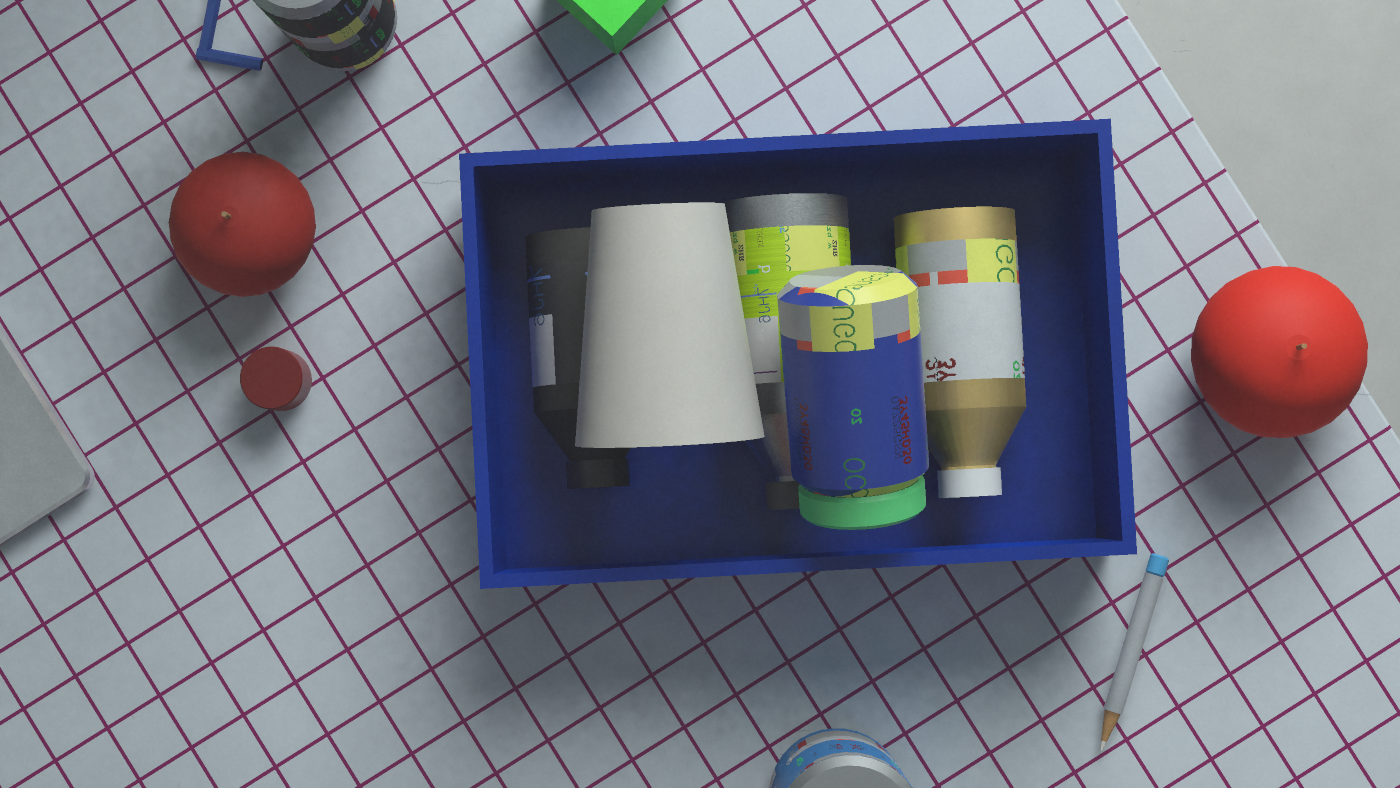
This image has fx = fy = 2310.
1. If you measured straight from the spot at pixel (1090, 510) to the spot at pixel (894, 237) with a ruler, what would you get, in m?
0.164 metres.
2. How far is the cup at pixel (664, 331) from me, looking through this camera, in m?
1.003 metres.
3. Give me the direct distance from the bottle at pixel (967, 338) to the cylinder at pixel (275, 379). In m, please.
0.330 metres.
4. How far is the cup at pixel (664, 331) from the jar at pixel (854, 395), in m?
0.087 metres.
5. From the camera, how far is the jar at pixel (854, 395), in m?
1.006 metres.
6. Please tell me the depth of the spot at pixel (894, 237) as seen from the camera. In m, please.
1.132 metres.
7. Taking depth into account, what's the distance between the spot at pixel (6, 203) and the spot at pixel (623, 481), in m?
0.338 metres.
8. I'd like the distance from the camera to the bottle at pixel (967, 338). In m, please.
1.072 metres.
